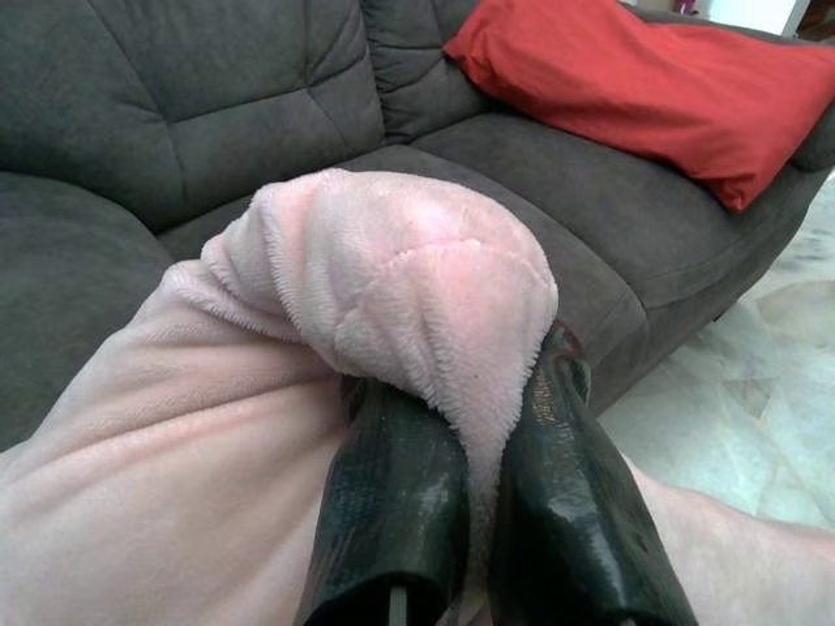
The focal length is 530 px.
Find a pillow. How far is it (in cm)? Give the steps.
Pixel: (718, 103)
Opposite edges: (451, 57), (806, 134)
Size in pixels = √((806 - 451)² + (134 - 57)²) = 363 px
Actual size ≈ 61.2 cm
Depth = focal length · actual size / size in pixels = 530 · 61.2 / 363 = 89.4 cm
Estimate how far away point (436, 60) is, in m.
0.963
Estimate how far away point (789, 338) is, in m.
1.221
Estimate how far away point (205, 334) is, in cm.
10.6
